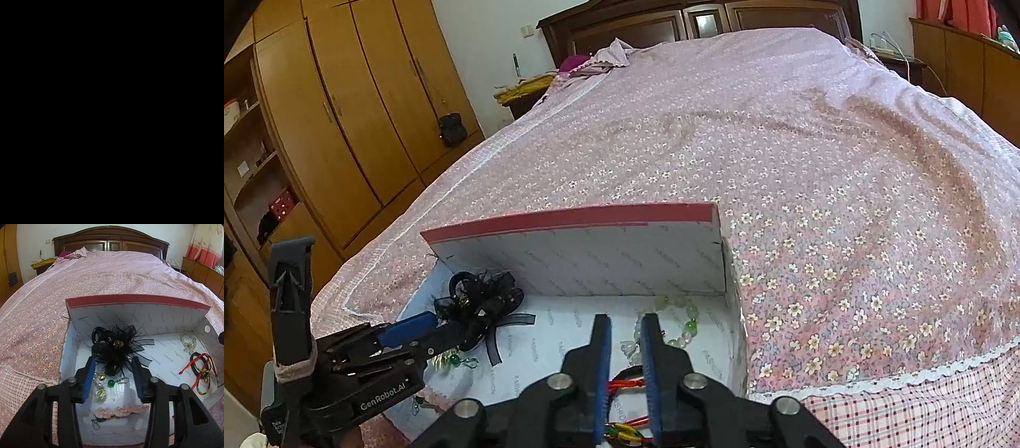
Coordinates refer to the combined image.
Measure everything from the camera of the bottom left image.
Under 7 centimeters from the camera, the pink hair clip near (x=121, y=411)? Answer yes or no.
No
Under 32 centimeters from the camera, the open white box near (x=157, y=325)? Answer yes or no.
Yes
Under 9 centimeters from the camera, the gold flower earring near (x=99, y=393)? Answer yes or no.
No
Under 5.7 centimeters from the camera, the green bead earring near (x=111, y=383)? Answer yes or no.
No
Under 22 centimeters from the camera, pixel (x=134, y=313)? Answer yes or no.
Yes
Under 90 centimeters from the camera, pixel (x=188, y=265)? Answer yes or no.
No
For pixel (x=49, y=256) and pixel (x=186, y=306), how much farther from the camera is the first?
~108.2 centimeters
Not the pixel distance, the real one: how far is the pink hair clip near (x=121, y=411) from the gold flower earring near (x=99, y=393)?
~3.9 centimeters
